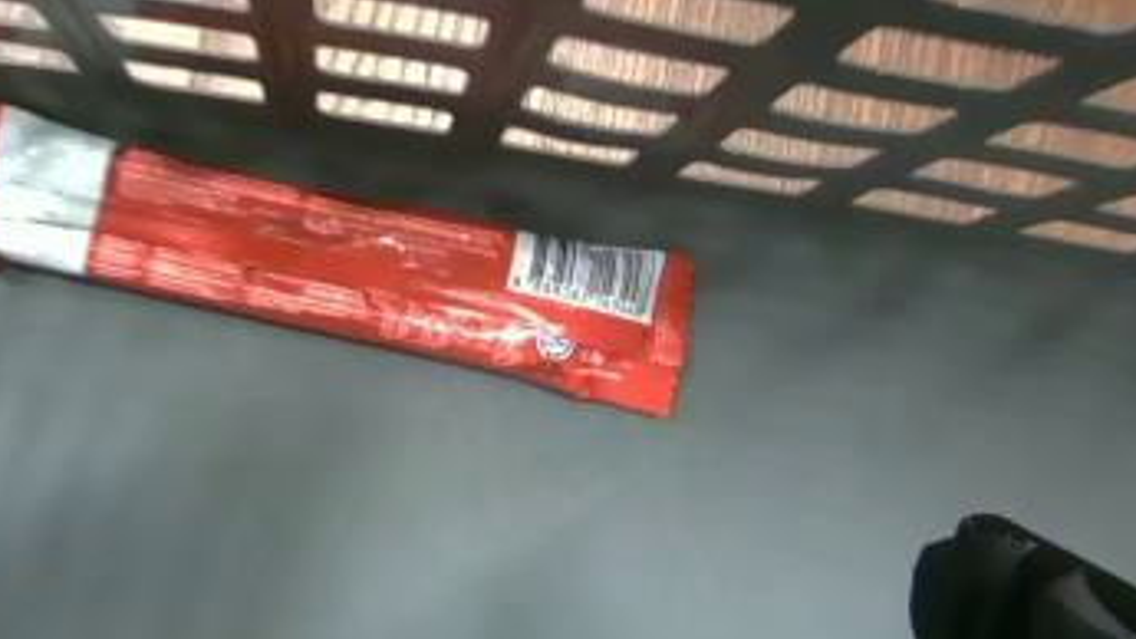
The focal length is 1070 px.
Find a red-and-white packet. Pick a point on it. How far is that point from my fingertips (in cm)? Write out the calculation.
Where the fingertips would meet: at (424, 575), depth ≈ 9.5 cm
Red-and-white packet: at (538, 307), depth ≈ 22.0 cm
Forward = object depth - fingertip depth = 22.0 - 9.5 = 12.5 cm
Right of the fingertips ≈ 2.2 cm
Down from the fingertips ≈ -1.1 cm
Distance = √(forward² + right² + down²) = √(12.5² + 2.2² + (-1.1)²) = 12.7 cm
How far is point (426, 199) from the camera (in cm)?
22.0
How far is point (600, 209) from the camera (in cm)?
22.8
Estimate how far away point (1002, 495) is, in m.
0.230
